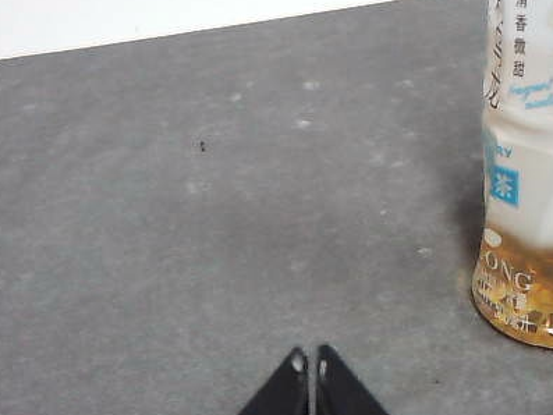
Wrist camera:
camera depth of pixel (105, 183) (meters)	0.43
lens-to-pixel (452, 63) distance (meters)	0.52
depth reading for pixel (52, 262) (meters)	0.36
